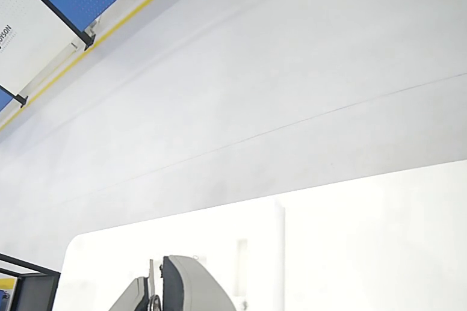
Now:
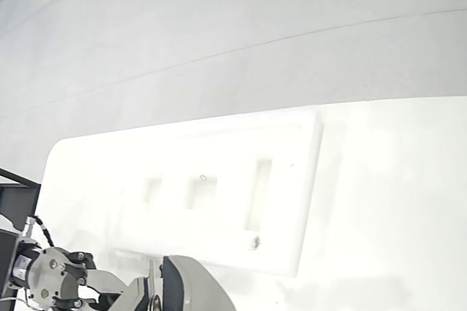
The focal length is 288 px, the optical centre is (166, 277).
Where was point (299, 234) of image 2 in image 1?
[279, 295]
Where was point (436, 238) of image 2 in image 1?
[391, 285]
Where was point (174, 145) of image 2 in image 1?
[170, 233]
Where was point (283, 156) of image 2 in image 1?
[256, 235]
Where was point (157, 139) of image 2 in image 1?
[157, 230]
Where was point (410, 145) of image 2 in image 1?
[355, 215]
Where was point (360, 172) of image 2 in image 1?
[320, 240]
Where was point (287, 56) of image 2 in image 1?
[262, 148]
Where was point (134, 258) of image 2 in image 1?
out of view
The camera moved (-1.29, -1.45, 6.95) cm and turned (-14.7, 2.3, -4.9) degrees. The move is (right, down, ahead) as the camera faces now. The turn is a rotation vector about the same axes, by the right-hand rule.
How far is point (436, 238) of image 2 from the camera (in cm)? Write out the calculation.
Same point in image 1: (391, 285)
Lens distortion: too large to triangulate
Depth ≈ 28.2 cm
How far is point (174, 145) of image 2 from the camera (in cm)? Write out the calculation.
Same point in image 1: (170, 233)
Lens distortion: small
With the camera's turn undone = (170, 233) rotated by (14.7, -2.3, 4.9) degrees = (166, 153)
Parallax in x = 166 − 174 = -8 px, too small to triangulate
Depth ≈ 44.8 cm
